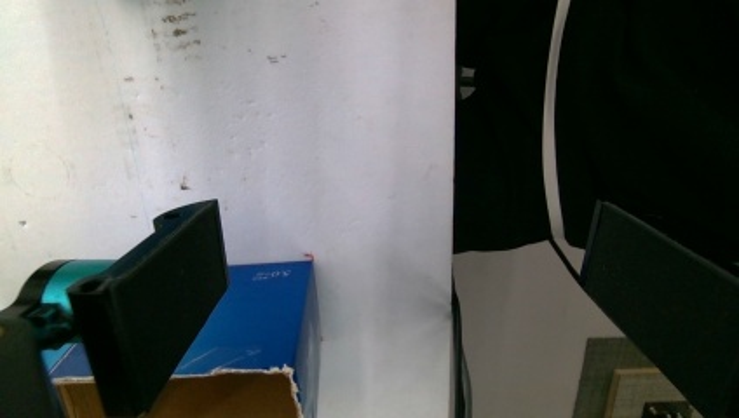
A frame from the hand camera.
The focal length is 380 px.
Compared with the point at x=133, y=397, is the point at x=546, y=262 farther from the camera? Yes
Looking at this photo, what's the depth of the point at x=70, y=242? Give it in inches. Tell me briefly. I'd estimate 13.9 inches.
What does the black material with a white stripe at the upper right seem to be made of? It looks like it is made of fabric.
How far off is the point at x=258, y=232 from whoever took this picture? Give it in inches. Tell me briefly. Around 14.4 inches.
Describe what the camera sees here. Two black gripper fingers reach in from the left and right sides, in front of a scuffed white surface. An object with a torn edge sits at the lower left, partly hidden by one of the fingers. Black material with a pale strip running down it fills the upper right, above a light grey area.
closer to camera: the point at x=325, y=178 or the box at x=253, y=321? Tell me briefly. The box at x=253, y=321, by the look of it.
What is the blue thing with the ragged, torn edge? An open cardboard box
